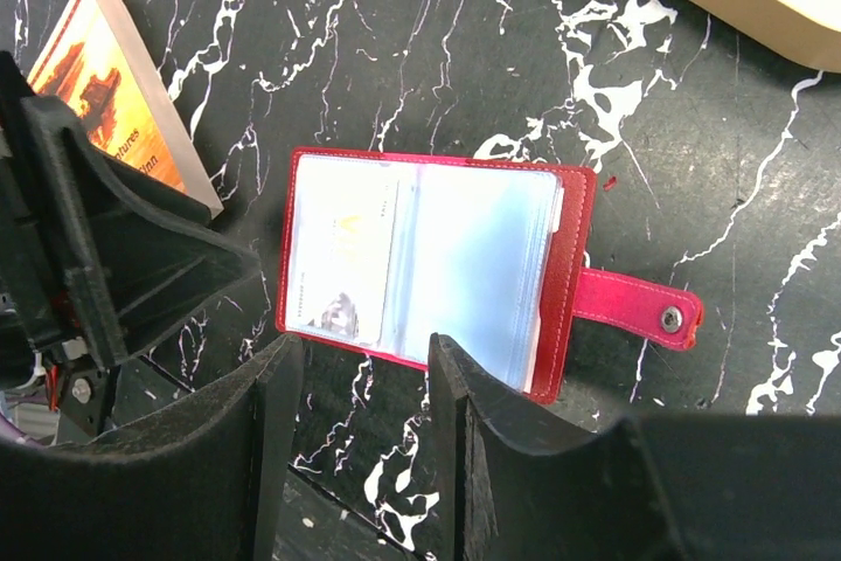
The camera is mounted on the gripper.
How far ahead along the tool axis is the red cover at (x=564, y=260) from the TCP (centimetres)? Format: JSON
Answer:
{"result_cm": 6.2}
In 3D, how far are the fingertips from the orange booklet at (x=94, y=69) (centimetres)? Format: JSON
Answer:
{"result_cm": 30.2}
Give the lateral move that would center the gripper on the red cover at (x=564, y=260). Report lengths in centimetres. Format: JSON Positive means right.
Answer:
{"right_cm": 8.3}
